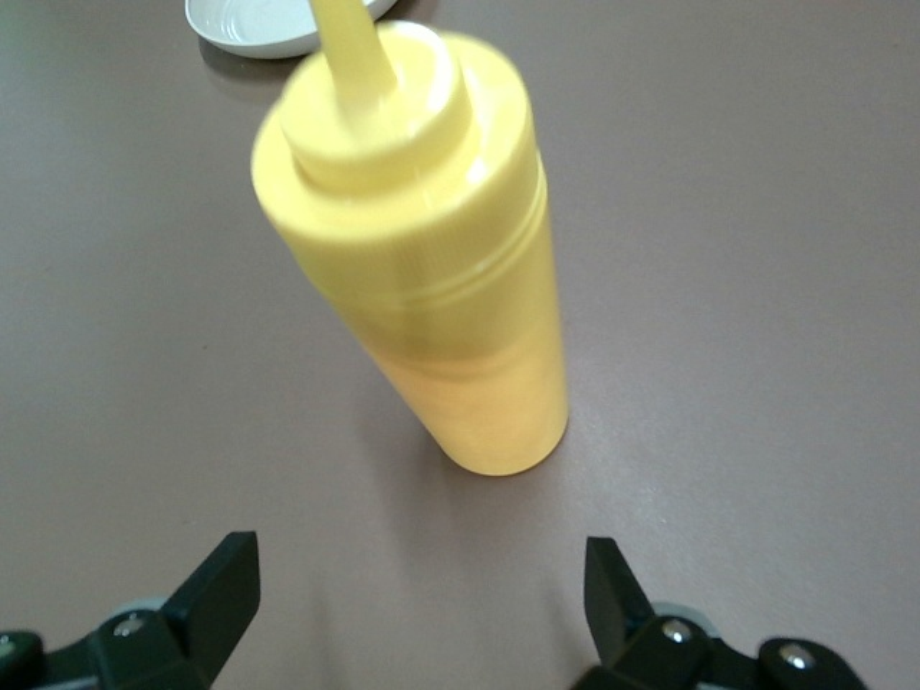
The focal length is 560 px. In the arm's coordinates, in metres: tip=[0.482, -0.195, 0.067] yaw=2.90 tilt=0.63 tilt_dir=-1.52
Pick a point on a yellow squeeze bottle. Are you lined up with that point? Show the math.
Yellow squeeze bottle: at (400, 180)
Going straight down, the gripper lands at: (473, 572)
Offset right in the picture: about 0.021 m, ignoring height (the point only appears left of the landing spot because of the viewpoint)
Offset up in the picture: about 0.050 m
Picture right, in the arm's axes = (cos(yaw), sin(yaw)) = (cos(2.90), sin(2.90)) = (-0.971, 0.239)
Picture up, in the arm's axes = (-sin(yaw), cos(yaw)) = (-0.239, -0.971)
Move = offset right * picture right + offset up * picture up = 0.021 * (-0.971, 0.239) + 0.050 * (-0.239, -0.971) = (-0.032, -0.044) m
Goal = tip + move = (0.482, -0.195) + (-0.032, -0.044) = (0.450, -0.239) m
Distance to move = sqrt((-0.032)^2 + (-0.044)^2) = 0.054 m
Lined up (within 0.02 m)? 0.054 >= 0.02, so no
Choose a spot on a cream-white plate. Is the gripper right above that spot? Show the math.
Cream-white plate: at (269, 29)
Going straight down, the gripper lands at: (473, 572)
Offset right in the picture: about -0.152 m
Offset up in the picture: about 0.398 m
Picture right, in the arm's axes = (cos(yaw), sin(yaw)) = (cos(2.90), sin(2.90)) = (-0.971, 0.239)
Picture up, in the arm's axes = (-sin(yaw), cos(yaw)) = (-0.239, -0.971)
Move = offset right * picture right + offset up * picture up = -0.152 * (-0.971, 0.239) + 0.398 * (-0.239, -0.971) = (0.052, -0.423) m
Goal = tip + move = (0.482, -0.195) + (0.052, -0.423) = (0.534, -0.618) m
Distance to move = sqrt(0.052^2 + (-0.423)^2) = 0.426 m
Lined up (within 0.02 m)? 0.426 >= 0.02, so no
